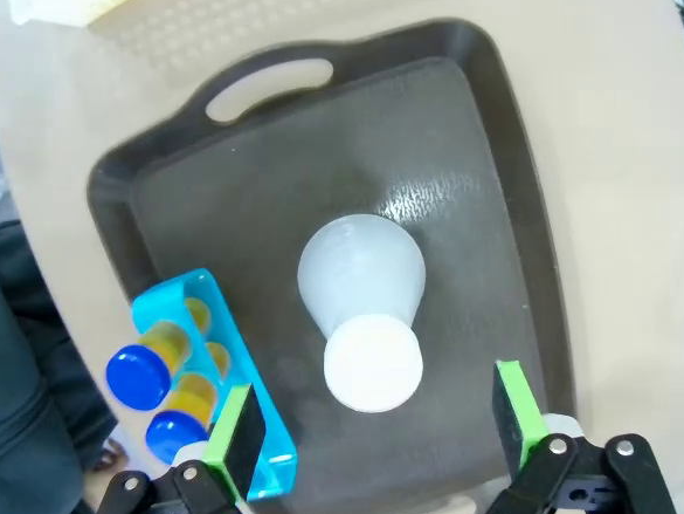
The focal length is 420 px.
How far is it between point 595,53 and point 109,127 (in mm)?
367

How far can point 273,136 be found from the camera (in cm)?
27.0

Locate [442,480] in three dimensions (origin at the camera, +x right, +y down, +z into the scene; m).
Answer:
(0.091, 0.200, 0.337)

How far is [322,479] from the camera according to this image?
0.336m

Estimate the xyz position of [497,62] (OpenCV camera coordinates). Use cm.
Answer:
(9.6, -11.9, 23.0)

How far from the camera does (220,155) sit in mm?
273

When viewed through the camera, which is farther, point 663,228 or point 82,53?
point 663,228

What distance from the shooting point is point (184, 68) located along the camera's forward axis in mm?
260

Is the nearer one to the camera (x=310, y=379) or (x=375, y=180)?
(x=375, y=180)

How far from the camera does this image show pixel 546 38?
25.4cm

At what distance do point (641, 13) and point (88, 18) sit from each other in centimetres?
43.4

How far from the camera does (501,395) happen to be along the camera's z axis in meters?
0.122

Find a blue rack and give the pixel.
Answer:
(266, 452)

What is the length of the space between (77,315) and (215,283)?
0.138 metres

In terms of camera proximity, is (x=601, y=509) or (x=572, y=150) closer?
(x=601, y=509)

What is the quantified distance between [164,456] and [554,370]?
283mm

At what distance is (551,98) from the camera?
26.5 cm

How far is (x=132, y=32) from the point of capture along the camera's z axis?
25.2 centimetres
